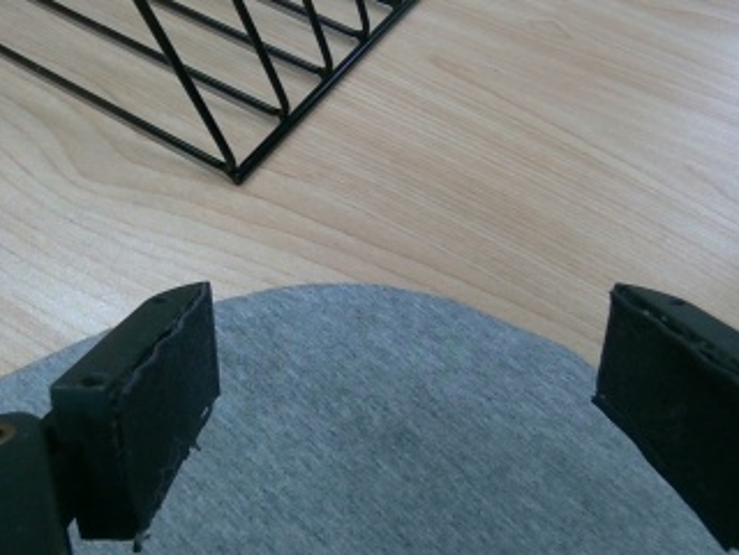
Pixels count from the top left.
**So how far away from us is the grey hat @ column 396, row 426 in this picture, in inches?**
roughly 5.3 in

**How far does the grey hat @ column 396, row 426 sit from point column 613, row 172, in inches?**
roughly 5.5 in

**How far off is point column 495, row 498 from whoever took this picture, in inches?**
roughly 5.2 in

